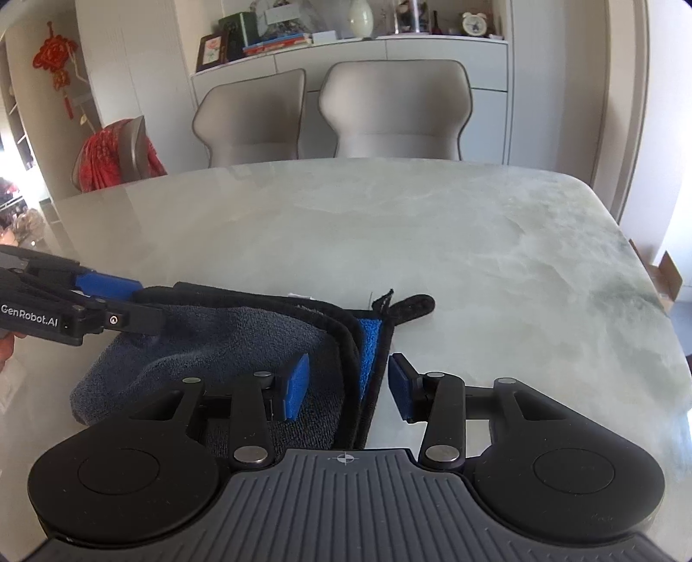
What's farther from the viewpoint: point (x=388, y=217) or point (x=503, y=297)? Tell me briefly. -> Probably point (x=388, y=217).
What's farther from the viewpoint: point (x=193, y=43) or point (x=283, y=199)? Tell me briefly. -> Probably point (x=193, y=43).
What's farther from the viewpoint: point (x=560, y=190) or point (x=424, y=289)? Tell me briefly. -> Probably point (x=560, y=190).
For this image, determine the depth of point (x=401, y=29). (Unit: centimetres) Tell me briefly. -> Looks like 97.1 cm.
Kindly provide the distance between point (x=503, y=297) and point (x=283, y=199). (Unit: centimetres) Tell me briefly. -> Around 27.9 cm, point to point.
